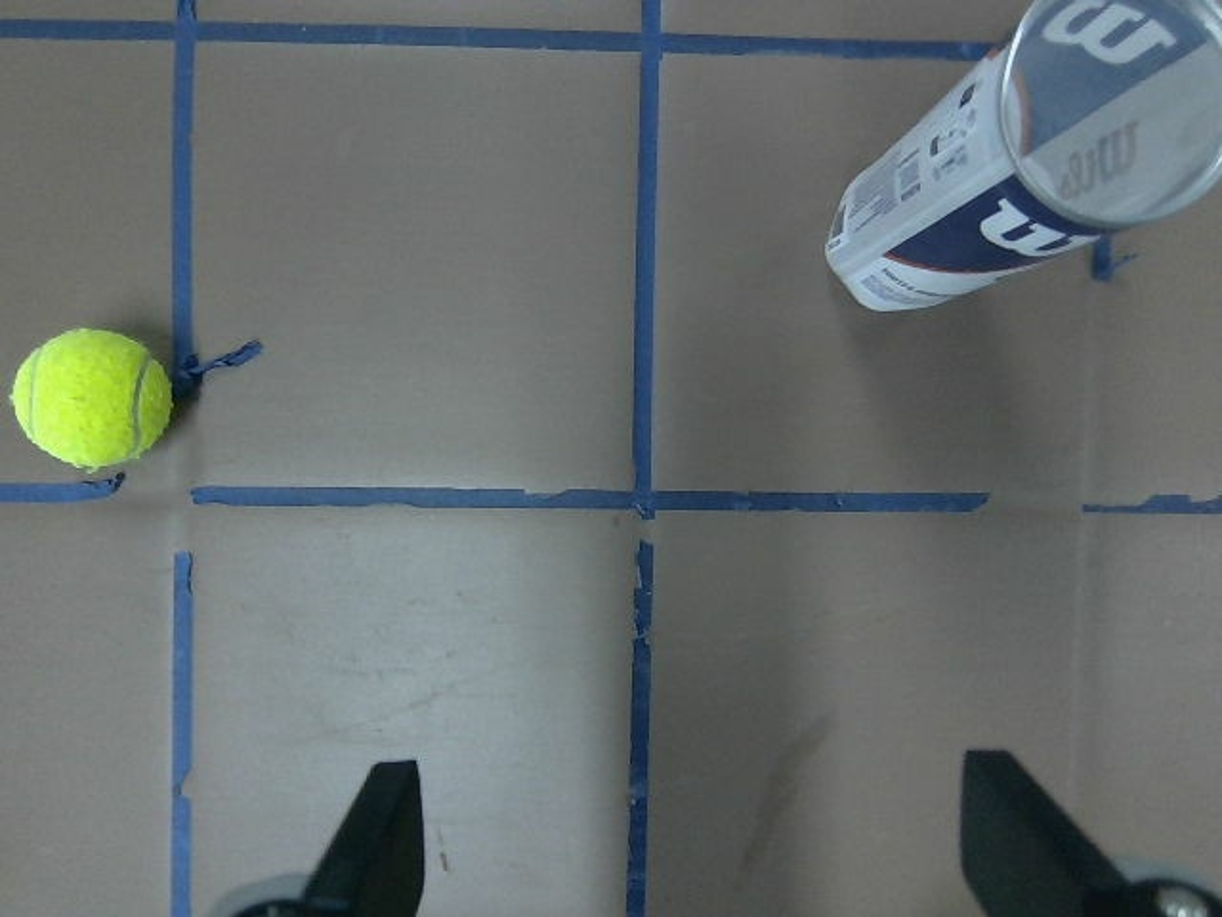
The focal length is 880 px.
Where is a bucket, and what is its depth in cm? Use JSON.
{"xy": [991, 191], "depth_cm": 29.5}
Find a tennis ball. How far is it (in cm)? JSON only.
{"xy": [90, 400], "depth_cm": 40.1}
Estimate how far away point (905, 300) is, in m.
0.418
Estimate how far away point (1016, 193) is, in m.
0.285
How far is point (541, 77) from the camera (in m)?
0.457
